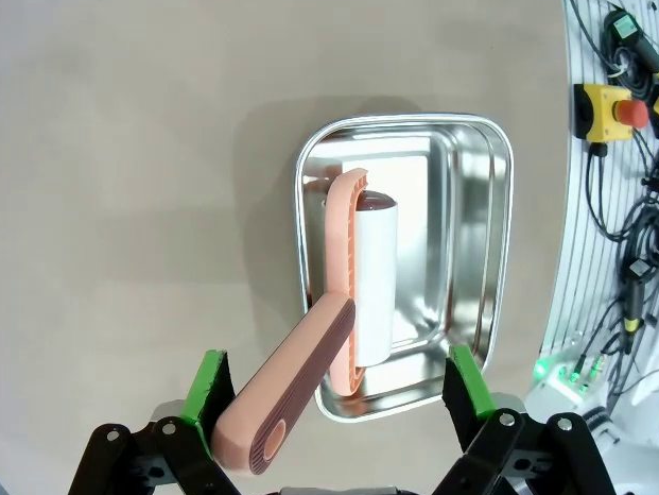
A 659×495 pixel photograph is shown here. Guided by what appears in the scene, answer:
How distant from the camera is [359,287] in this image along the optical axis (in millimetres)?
203

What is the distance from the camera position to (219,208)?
225mm

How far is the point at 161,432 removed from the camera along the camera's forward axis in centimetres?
8.9

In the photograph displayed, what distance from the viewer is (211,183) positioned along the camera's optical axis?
218 millimetres

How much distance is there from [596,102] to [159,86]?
19.62 inches

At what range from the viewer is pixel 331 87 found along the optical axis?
218mm

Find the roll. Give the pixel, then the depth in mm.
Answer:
[376,278], 203 mm

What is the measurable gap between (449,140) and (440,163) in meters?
0.017

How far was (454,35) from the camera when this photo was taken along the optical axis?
0.738ft

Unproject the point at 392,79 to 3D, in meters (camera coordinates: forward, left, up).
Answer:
(0.226, -0.039, 0.106)

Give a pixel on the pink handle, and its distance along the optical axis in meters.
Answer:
(285,389), 0.129 meters

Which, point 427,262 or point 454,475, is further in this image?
point 427,262

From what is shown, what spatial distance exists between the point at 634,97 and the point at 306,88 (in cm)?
56.1

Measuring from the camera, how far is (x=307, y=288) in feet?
0.634

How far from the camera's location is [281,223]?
238 millimetres

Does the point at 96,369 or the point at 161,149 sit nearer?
the point at 161,149

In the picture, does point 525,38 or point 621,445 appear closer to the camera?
point 525,38

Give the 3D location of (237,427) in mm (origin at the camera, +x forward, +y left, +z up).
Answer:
(108, 29, -55)

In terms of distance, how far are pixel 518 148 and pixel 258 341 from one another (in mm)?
240
